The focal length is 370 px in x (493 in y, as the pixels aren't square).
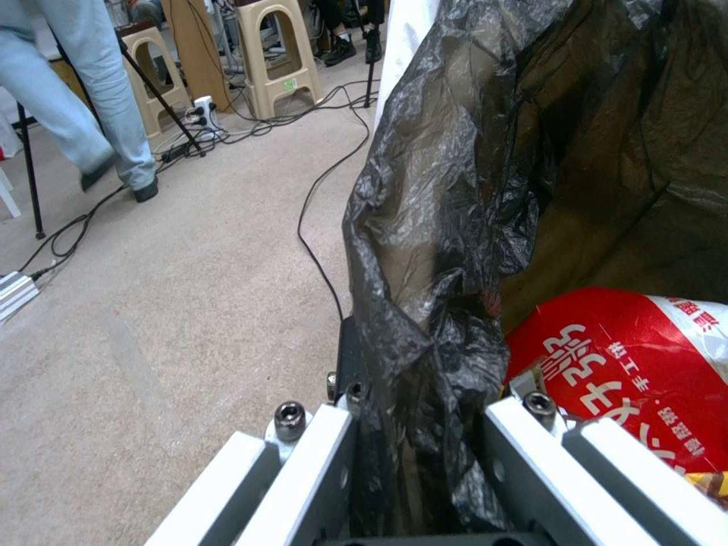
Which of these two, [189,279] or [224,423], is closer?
[224,423]

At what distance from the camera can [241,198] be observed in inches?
49.78

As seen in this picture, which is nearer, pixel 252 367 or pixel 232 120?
pixel 252 367

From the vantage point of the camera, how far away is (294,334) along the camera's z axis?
78.2cm

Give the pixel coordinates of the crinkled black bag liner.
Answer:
[440, 250]

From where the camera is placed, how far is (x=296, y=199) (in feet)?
3.869

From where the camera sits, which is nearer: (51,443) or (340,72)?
(51,443)

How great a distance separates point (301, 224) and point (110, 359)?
53.0cm

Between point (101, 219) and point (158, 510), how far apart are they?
3.648 feet

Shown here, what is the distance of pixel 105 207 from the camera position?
1429mm

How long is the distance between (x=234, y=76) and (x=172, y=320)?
1491mm

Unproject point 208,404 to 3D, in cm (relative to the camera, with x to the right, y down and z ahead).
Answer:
(-29.5, 18.6, 70.0)

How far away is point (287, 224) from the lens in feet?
3.573

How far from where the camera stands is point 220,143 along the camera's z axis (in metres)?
1.669

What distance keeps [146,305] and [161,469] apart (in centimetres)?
44.0

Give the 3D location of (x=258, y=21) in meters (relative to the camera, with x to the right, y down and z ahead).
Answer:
(-0.481, -0.864, 1.674)

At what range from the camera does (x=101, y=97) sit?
4.274 feet

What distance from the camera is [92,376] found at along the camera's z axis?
804 millimetres
